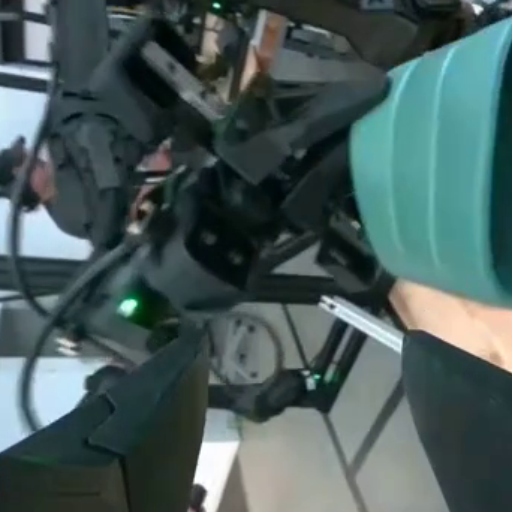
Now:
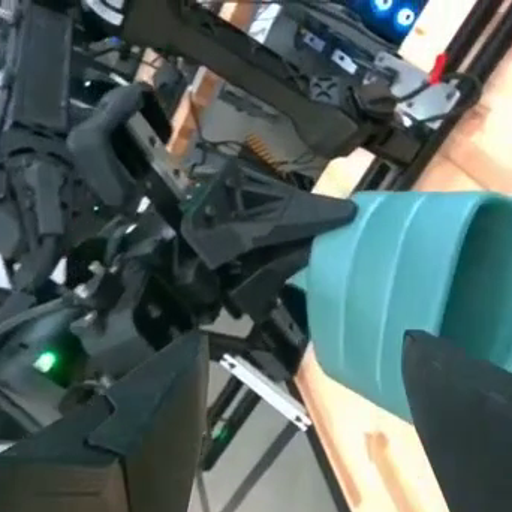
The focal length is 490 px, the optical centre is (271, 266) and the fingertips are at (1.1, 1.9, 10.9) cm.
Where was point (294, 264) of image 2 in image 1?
[337, 160]
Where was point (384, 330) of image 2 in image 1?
[433, 204]
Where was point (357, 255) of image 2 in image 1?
[396, 130]
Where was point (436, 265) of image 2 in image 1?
[477, 116]
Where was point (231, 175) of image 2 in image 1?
[261, 87]
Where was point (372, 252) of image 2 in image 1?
[410, 123]
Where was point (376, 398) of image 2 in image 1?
[442, 282]
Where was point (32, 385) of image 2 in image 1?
[119, 330]
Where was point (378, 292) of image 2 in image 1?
[422, 165]
